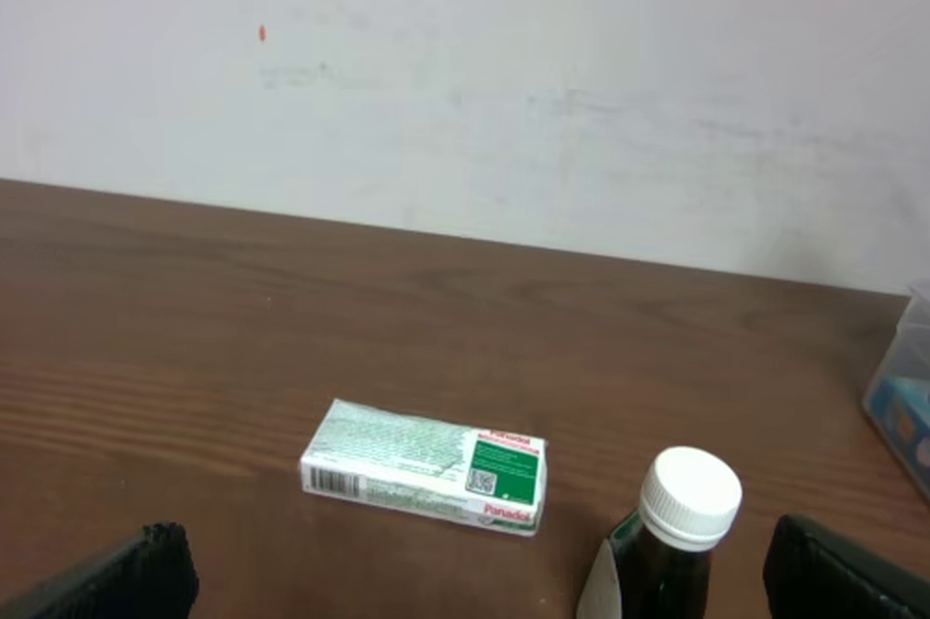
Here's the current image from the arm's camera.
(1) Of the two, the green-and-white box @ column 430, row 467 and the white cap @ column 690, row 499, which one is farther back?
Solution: The green-and-white box.
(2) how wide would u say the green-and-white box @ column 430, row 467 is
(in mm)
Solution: 50 mm.
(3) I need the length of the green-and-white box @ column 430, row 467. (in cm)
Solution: 12.1 cm.
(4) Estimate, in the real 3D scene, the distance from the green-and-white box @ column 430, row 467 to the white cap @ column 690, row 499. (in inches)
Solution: 5.7 in.
